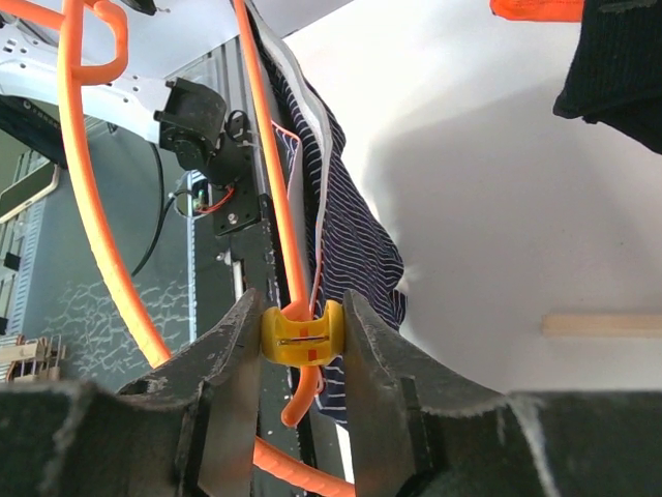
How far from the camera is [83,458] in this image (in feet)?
0.103

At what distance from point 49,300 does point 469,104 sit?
0.679 meters

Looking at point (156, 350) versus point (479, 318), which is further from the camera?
point (479, 318)

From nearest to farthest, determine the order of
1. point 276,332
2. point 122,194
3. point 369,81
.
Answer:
1. point 276,332
2. point 369,81
3. point 122,194

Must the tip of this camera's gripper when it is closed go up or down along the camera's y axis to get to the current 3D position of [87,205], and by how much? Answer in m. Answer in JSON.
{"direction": "up", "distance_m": 0.030}

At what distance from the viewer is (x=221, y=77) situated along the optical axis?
2.467ft

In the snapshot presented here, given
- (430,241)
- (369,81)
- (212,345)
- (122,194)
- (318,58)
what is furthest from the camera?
(122,194)

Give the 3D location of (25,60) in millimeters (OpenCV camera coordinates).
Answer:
(-331, -203, 461)

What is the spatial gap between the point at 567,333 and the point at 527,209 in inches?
5.05

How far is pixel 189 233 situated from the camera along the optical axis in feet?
2.031

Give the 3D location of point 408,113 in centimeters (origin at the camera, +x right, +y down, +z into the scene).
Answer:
(9.5, -16.8, 55.8)

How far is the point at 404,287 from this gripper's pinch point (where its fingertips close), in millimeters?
324

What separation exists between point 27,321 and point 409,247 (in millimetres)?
618

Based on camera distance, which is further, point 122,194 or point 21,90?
point 122,194

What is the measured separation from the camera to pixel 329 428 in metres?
0.436

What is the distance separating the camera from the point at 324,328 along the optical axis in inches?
4.99

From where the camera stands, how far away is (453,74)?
556mm

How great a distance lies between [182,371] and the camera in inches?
3.19

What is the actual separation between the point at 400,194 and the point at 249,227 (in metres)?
0.199

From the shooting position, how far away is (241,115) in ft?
2.151

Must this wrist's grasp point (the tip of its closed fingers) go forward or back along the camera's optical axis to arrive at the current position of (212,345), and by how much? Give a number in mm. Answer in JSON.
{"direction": "back", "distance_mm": 54}

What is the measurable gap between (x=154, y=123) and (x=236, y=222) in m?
0.157

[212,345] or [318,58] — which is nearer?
[212,345]

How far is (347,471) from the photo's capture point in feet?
1.344

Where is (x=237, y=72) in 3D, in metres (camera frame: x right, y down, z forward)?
(-0.158, -0.294, 0.739)

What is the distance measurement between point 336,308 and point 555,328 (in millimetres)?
308

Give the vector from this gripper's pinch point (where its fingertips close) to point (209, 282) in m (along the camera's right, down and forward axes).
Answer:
(-0.148, 0.026, 0.418)
